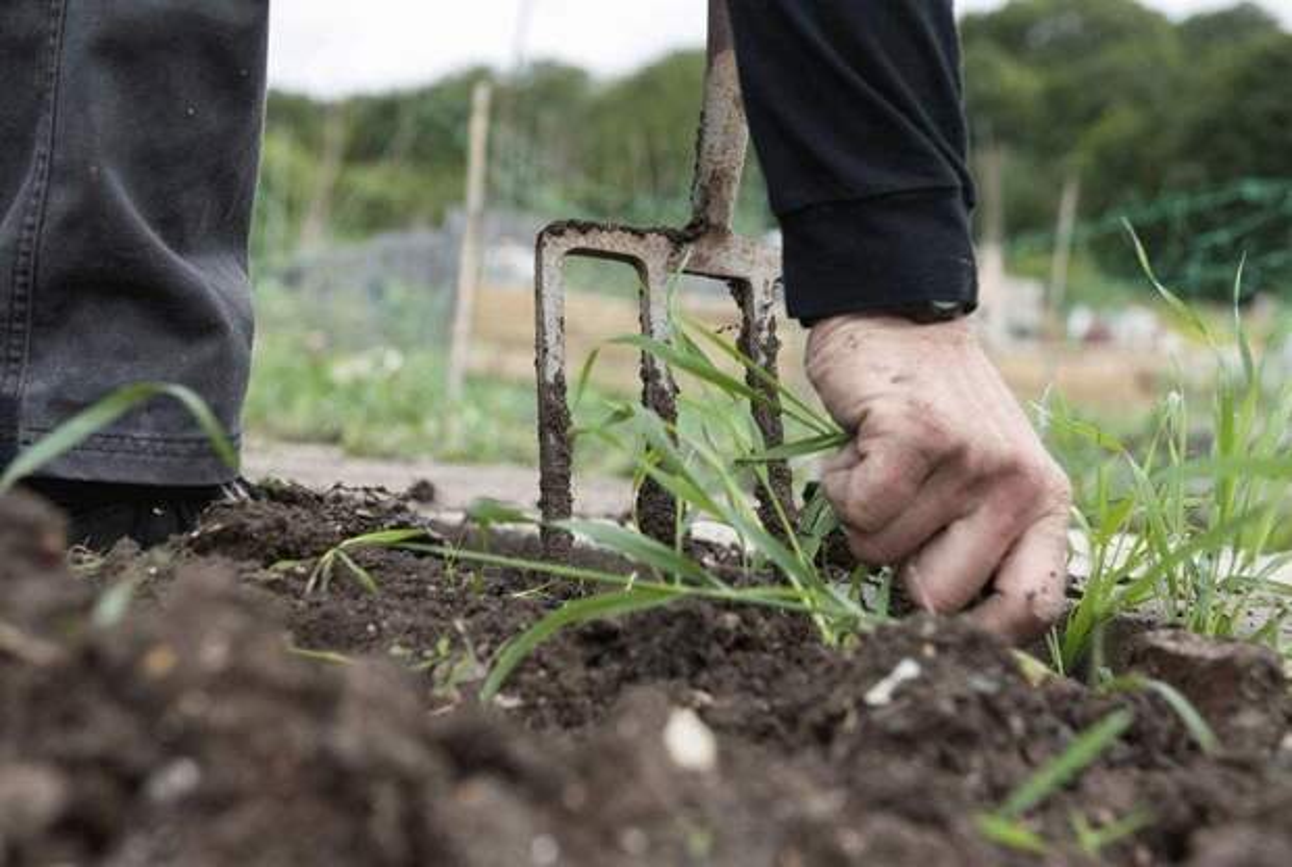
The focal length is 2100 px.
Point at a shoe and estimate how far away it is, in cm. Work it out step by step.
Position in the image: (128, 509)
Endpoints: (28, 488), (244, 497)
Size in pixels = sqrt((244 - 28)^2 + (497 - 488)^2) = 216 px
True size: about 13.1 cm
Depth = focal length * true size / size in pixels = 2100 * 13.1 / 216 = 127.4 cm
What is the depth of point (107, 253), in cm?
125.3
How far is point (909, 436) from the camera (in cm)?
105.2
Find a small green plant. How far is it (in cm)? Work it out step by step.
Position in the image: (1053, 782)
Endpoints: (997, 843), (1132, 713)
Size in pixels = sqrt((1132 - 997)^2 + (843 - 713)^2) = 187 px
True size: about 7.3 cm
Depth = focal length * true size / size in pixels = 2100 * 7.3 / 187 = 82.0 cm
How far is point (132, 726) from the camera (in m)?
0.746
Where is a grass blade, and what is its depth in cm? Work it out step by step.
Position in the image: (565, 622)
Endpoints: (480, 690), (669, 592)
Size in pixels = sqrt((669 - 480)^2 + (690 - 592)^2) = 213 px
True size: about 9.7 cm
Depth = focal length * true size / size in pixels = 2100 * 9.7 / 213 = 95.6 cm
